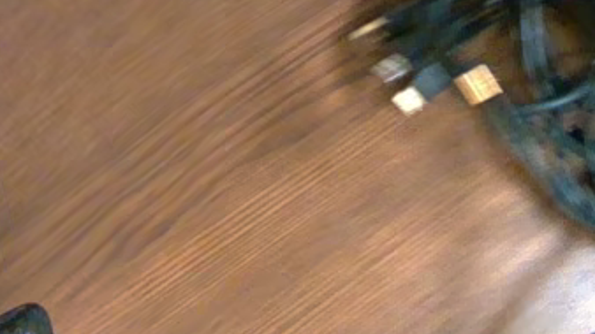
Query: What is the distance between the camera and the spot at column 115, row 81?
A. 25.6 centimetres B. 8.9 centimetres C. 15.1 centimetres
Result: A
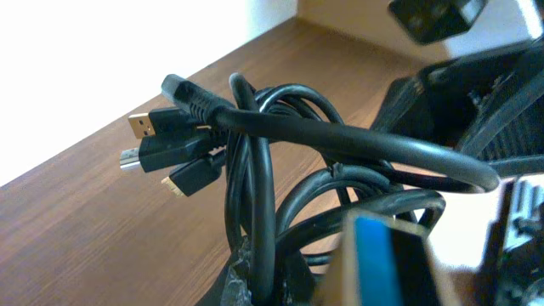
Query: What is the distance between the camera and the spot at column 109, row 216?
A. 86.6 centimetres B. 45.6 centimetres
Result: B
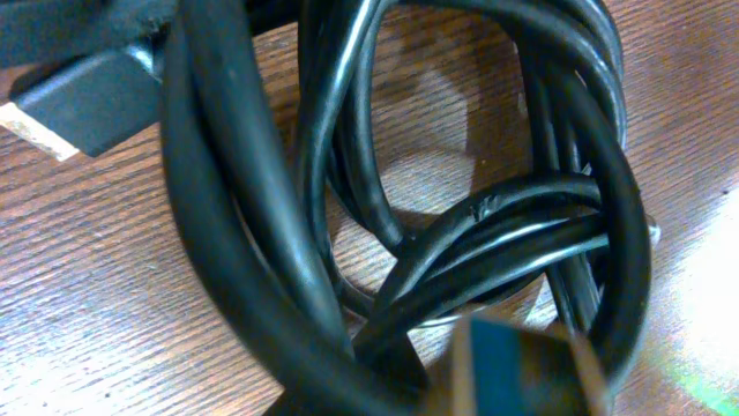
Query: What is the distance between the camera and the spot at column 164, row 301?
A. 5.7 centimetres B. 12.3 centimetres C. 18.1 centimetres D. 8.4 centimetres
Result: D
